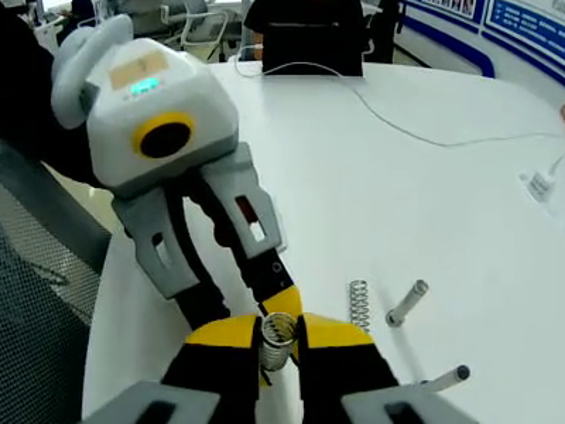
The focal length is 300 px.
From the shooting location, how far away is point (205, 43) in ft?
6.071

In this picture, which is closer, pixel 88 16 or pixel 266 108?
pixel 266 108

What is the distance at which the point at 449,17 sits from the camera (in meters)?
2.274

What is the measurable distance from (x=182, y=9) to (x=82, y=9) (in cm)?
134.1

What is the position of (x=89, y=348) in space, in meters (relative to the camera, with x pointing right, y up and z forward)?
(-0.162, -0.123, 0.196)

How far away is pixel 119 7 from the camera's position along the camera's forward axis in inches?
117.63

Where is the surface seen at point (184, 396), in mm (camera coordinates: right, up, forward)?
(-21, -42, 55)

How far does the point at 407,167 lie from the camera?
379mm

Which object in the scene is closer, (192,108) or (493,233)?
(192,108)

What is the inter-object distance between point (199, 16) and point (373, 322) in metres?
2.091

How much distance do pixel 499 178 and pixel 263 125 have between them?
38.4 centimetres

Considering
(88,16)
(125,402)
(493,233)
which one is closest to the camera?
(125,402)

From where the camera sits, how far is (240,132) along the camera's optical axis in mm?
424

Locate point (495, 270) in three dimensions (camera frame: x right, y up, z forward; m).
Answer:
(0.232, -0.072, 0.262)

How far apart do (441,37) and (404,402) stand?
3.603 metres

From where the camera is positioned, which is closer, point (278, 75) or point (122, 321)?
point (122, 321)

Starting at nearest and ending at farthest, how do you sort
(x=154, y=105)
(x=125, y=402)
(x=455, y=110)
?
(x=125, y=402), (x=154, y=105), (x=455, y=110)

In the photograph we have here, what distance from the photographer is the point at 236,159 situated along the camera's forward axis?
0.164 m

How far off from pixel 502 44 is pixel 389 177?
2.609 metres

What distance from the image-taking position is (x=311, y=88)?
21.56 inches

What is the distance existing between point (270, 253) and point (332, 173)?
0.231 m

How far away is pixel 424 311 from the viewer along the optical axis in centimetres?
23.8

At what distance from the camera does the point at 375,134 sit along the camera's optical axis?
0.434 m
